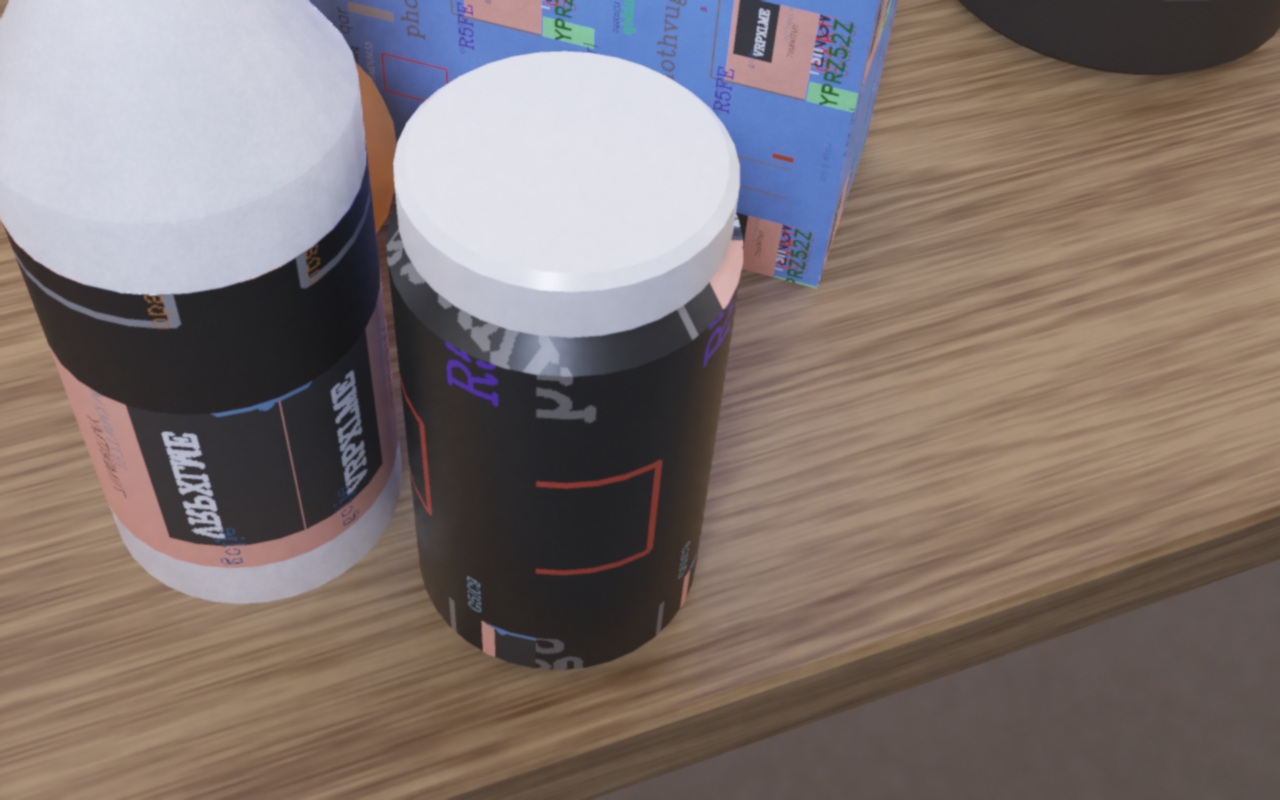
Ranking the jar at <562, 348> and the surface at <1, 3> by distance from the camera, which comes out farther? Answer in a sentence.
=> Seen from the camera, of the jar at <562, 348> and the surface at <1, 3> the further one is the surface at <1, 3>.
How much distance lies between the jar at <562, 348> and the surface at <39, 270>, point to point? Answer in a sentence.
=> The real-world distance between the jar at <562, 348> and the surface at <39, 270> is approximately 9.6 centimetres.
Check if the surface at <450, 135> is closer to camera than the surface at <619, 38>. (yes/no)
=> Yes.
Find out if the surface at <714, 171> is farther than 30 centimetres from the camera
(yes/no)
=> No.
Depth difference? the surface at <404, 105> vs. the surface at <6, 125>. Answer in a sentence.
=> The difference in camera distance, the surface at <404, 105> minus the surface at <6, 125>, is 15.7 centimetres.
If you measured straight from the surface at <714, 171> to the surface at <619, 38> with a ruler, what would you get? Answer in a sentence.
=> The surface at <619, 38> lies at a distance from the surface at <714, 171> of about 12.4 centimetres.
